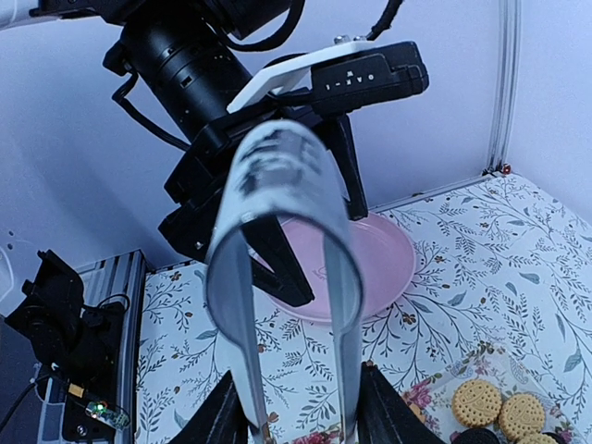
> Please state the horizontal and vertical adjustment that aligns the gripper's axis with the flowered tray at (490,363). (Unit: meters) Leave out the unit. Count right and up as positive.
0.19, -0.15
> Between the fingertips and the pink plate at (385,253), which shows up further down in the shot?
the fingertips
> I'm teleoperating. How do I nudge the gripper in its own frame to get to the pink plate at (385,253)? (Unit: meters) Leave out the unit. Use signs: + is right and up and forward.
0.11, -0.12, 0.28
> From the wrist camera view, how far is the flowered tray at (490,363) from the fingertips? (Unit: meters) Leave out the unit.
0.27
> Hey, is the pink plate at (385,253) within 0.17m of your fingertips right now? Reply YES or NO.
NO
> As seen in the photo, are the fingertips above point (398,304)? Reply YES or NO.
NO
